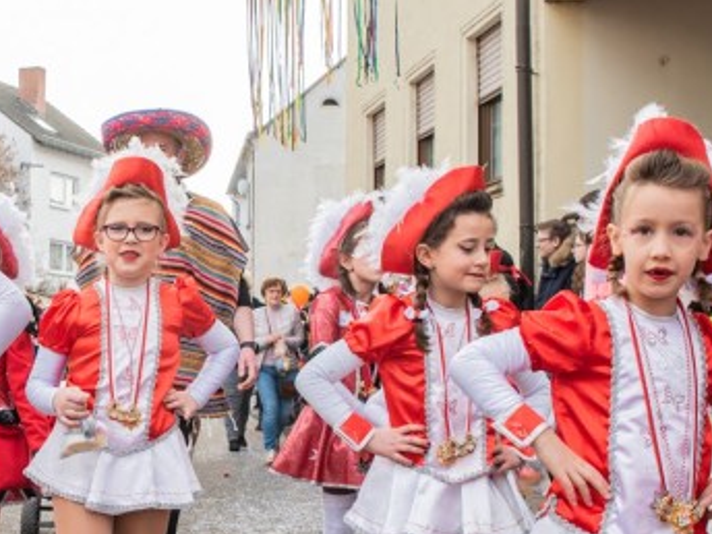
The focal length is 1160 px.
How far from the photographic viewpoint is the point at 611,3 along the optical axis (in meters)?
12.3

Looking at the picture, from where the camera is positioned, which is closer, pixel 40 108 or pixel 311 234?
pixel 311 234

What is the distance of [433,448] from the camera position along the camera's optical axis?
13.5 ft

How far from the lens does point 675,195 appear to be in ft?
10.5

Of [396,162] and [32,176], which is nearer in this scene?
[396,162]

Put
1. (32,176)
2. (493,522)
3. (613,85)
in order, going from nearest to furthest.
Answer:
(493,522) → (613,85) → (32,176)

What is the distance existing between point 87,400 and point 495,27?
10369 millimetres

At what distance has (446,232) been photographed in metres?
4.32

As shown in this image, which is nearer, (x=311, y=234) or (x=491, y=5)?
(x=311, y=234)

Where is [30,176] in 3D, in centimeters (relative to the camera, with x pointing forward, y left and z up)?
(4781, 1371, 386)

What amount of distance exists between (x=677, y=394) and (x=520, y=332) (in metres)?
0.42

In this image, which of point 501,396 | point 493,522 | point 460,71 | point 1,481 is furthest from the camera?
point 460,71

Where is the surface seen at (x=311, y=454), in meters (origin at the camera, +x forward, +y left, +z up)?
(6.01, 0.23, -0.97)

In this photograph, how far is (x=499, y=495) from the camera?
4061mm

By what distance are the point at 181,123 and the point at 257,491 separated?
5993 mm

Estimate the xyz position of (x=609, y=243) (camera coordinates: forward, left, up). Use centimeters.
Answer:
(348, -70, 6)

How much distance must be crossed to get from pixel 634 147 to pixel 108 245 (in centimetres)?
194

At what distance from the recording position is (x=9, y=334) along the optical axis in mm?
3081

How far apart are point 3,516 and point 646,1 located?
26.2 ft

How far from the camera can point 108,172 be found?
4.45m

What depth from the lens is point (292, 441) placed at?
239 inches

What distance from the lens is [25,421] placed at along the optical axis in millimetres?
5395

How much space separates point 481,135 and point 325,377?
10.3 meters
